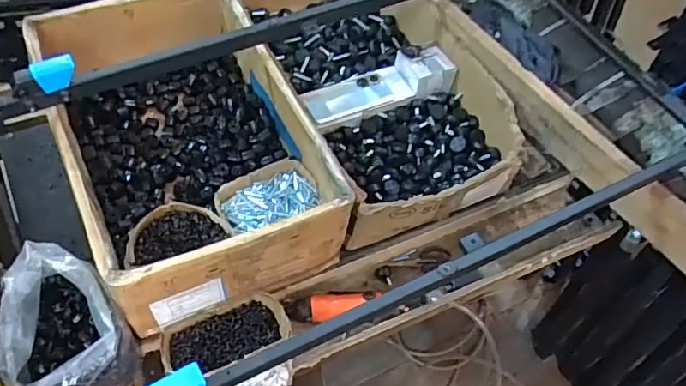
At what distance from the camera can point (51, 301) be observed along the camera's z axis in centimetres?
71.2

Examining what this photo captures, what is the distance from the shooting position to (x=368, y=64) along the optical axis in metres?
1.13

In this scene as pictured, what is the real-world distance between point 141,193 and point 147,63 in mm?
218

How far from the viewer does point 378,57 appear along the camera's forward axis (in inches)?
44.48

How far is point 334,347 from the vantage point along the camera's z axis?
2.737 ft

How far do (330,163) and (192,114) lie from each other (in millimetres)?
357

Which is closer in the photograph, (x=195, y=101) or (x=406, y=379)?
(x=195, y=101)

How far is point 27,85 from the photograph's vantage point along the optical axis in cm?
71.2

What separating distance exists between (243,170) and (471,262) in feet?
1.48

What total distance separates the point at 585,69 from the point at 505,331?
93.8 cm

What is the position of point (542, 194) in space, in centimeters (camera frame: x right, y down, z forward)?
(38.7, 0.6, 108.9)

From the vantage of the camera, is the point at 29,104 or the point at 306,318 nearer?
the point at 29,104

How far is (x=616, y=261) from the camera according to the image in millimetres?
1303

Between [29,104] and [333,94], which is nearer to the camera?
[29,104]

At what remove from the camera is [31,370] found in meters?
0.67

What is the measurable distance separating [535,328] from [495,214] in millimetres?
716

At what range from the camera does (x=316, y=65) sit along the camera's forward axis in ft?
3.58

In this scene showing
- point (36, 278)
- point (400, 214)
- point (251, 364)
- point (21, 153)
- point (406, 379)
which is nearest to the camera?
point (251, 364)

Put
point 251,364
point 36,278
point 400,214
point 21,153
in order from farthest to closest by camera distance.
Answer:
point 21,153 > point 400,214 > point 36,278 > point 251,364

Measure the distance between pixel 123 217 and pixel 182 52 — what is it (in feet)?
0.89

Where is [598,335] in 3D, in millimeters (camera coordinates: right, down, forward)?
(646, 367, 1392)

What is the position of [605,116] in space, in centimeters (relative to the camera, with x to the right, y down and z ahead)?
(43.8, -12.5, 95.4)

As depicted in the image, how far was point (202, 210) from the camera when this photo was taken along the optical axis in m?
0.83
